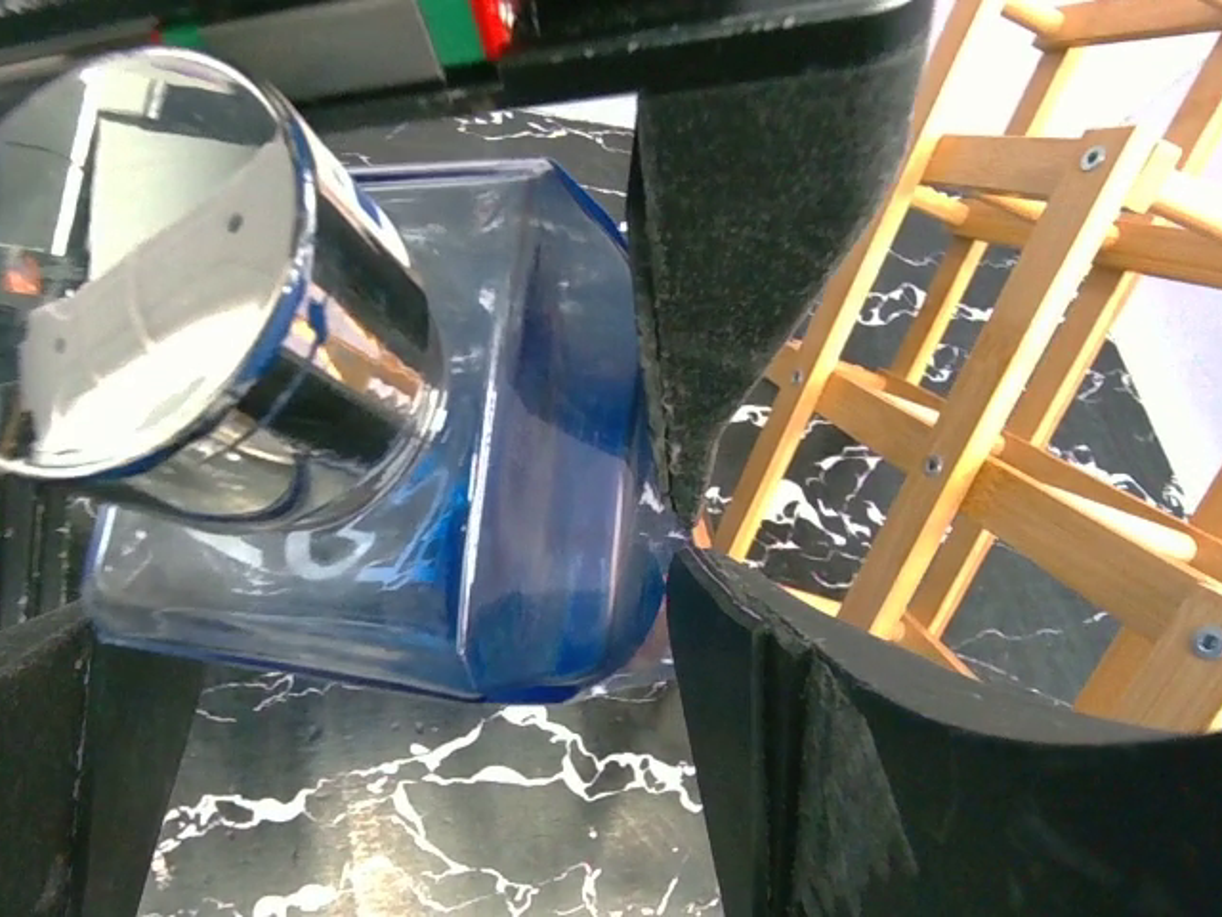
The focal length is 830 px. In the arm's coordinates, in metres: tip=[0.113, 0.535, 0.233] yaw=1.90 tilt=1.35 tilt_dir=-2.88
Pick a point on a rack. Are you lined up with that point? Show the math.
Rack: at (1096, 199)
Where the gripper would land if lowered vertically: (444, 565)
Error right in the image ≈ 0.195 m
Error up in the image ≈ 0.130 m
Image right, in the arm's axes = (cos(yaw), sin(yaw)) = (cos(1.90), sin(1.90)) = (-0.323, 0.946)
Image up, in the arm's axes = (-sin(yaw), cos(yaw)) = (-0.946, -0.323)
Move = error right × image right + error up × image up = 0.195 × (-0.323, 0.946) + 0.130 × (-0.946, -0.323) = (-0.186, 0.142) m
New position = tip + move = (0.113, 0.535) + (-0.186, 0.142) = (-0.073, 0.677) m
Length of the move = √((-0.186)² + 0.142²) = 0.234 m
Lined up (within 0.02 m)? 0.234 ≥ 0.02, so no
